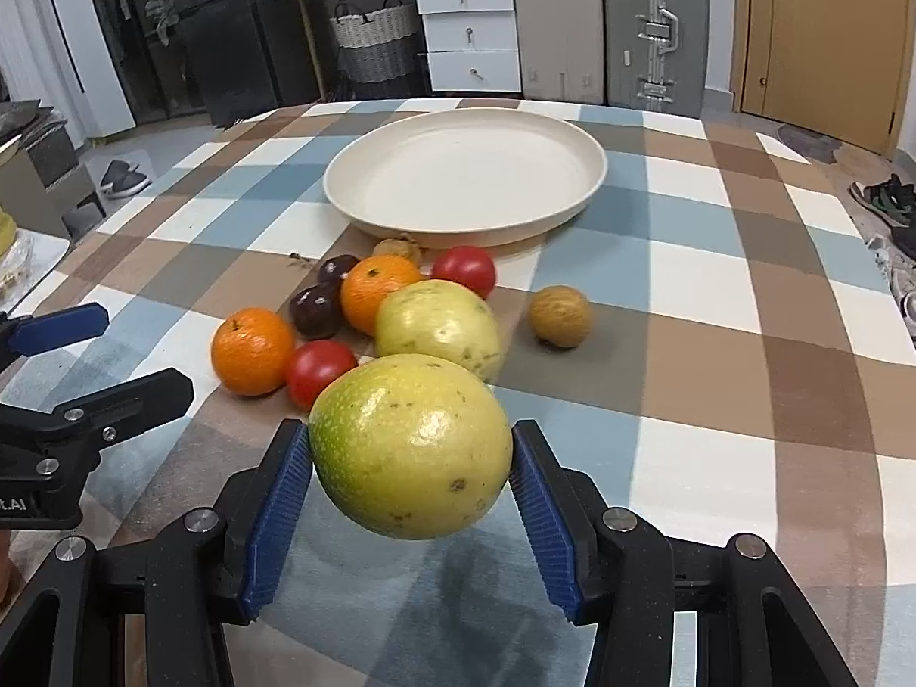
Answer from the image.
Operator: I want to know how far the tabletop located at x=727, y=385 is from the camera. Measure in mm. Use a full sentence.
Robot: The tabletop located at x=727, y=385 appears at a camera distance of 191 millimetres.
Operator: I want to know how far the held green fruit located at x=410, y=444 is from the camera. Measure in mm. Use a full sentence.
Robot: The held green fruit located at x=410, y=444 appears at a camera distance of 101 millimetres.
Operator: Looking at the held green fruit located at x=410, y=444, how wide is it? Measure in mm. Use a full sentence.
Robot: Side to side, the width of the held green fruit located at x=410, y=444 is about 49 millimetres.
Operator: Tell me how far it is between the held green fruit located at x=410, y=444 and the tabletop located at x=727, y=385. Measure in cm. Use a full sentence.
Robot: The direct distance between the held green fruit located at x=410, y=444 and the tabletop located at x=727, y=385 works out to 18.3 centimetres.
